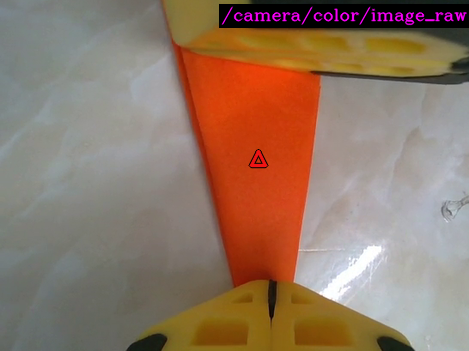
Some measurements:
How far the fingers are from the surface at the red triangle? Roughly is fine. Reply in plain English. Approximately 4 cm.
